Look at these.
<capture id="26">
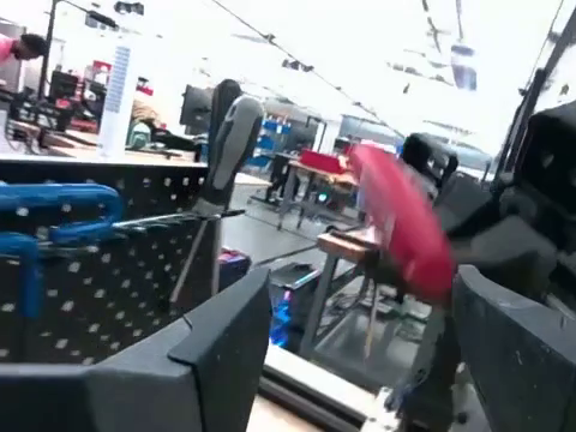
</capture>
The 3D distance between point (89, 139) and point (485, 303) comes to 386.4cm.
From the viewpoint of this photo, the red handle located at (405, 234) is 14.6cm away.
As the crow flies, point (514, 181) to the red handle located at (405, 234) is 9.9cm.
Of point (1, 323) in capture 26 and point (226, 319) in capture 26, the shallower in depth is point (226, 319) in capture 26.
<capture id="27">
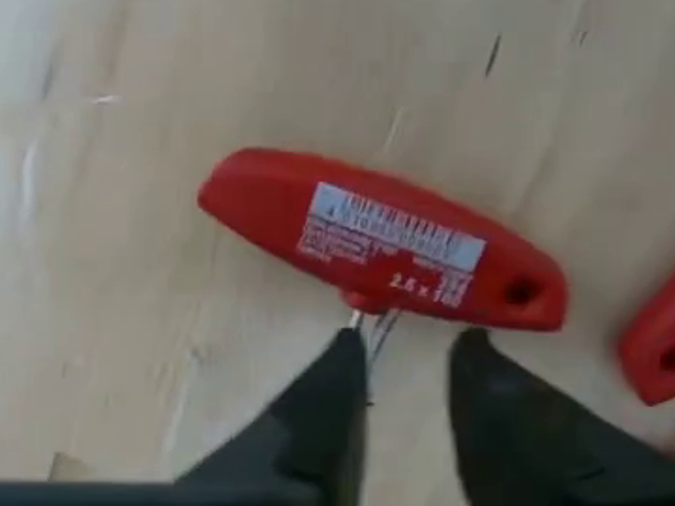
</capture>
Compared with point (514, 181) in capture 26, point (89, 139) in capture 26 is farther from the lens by 327.9cm.
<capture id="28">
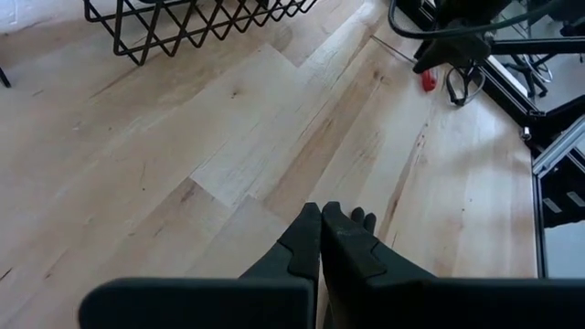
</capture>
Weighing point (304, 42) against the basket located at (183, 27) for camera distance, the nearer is the basket located at (183, 27).
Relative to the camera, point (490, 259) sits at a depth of 34.9cm.
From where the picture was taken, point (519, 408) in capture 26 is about 6.9cm away.
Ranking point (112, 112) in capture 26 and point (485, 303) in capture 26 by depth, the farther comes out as point (112, 112) in capture 26.
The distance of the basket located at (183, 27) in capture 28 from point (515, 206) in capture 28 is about 49.3cm.
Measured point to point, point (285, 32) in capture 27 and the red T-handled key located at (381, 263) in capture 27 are 5.0cm apart.
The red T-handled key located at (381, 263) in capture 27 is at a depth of 11.1cm.
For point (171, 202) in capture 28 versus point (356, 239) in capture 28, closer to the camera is point (356, 239) in capture 28.
